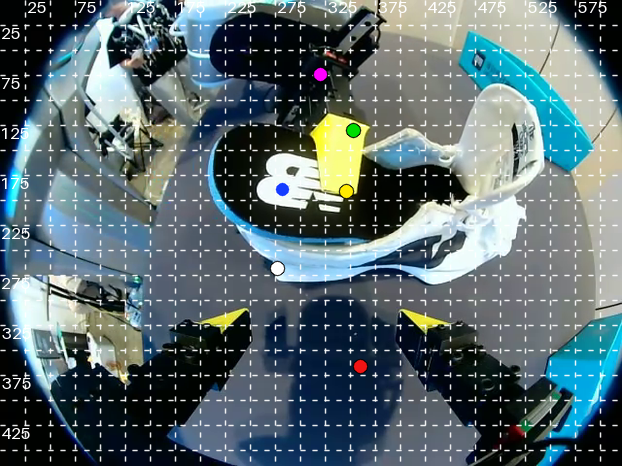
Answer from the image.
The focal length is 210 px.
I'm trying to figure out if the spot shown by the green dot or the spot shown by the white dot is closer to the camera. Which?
The spot shown by the green dot.
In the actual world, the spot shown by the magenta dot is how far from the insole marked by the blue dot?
Roughly 3.4 inches.
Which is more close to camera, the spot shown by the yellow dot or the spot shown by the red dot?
The spot shown by the yellow dot.
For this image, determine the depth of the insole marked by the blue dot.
Roughly 3.6 inches.
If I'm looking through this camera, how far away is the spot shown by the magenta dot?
Roughly 4.0 inches.
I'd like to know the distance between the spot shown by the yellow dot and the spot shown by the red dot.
Roughly 6.5 inches.
